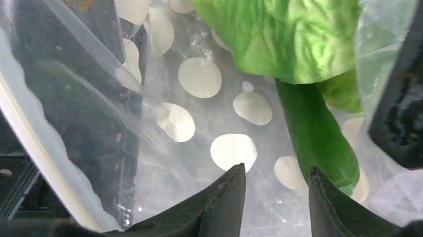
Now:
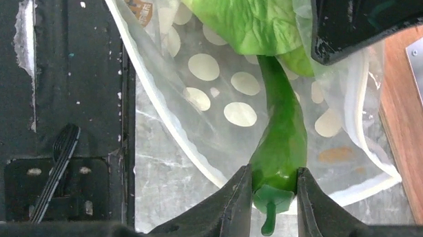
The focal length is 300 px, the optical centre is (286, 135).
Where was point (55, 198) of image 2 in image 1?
[27, 210]
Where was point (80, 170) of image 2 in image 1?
moved
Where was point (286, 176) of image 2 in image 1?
moved
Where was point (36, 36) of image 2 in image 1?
out of view
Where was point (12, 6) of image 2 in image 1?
out of view
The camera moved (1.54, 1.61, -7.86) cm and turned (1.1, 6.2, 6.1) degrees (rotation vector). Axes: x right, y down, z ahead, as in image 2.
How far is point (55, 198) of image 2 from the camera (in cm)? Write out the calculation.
Same point in image 1: (27, 210)
Lens distortion: small
Corrected for the turn = (27, 210) rotated by (-1.1, -6.2, -6.1) degrees = (-26, 257)
Disparity in x = -26 - 55 = -81 px
Pixels from centre = -26 - 286 = -312 px
Depth = (focal length · move right - pixels from centre · move ahead) / disparity = (300 · 1.54 - (-312) · (-7.86)) / (-81) = (462 - 2452.32) / (-81) = -1990.32 / (-81) = 24.6 cm
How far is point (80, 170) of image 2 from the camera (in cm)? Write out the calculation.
Same point in image 1: it moved, so can't triangulate
Estimated depth ≈ 25.2 cm
